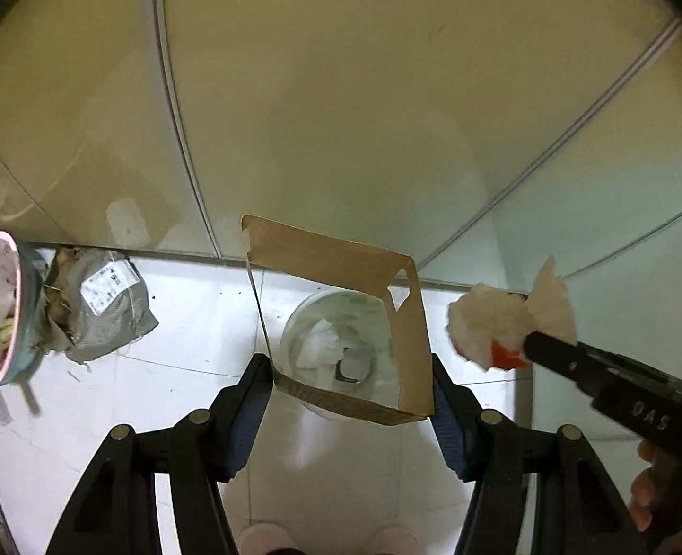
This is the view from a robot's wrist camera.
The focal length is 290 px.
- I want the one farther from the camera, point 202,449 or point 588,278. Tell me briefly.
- Looks like point 588,278.
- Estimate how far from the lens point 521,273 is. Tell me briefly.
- 54.0 cm from the camera.
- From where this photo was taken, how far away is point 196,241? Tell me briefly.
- Maybe 47.1 cm.
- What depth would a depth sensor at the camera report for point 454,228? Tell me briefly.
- 40.7 cm, roughly.
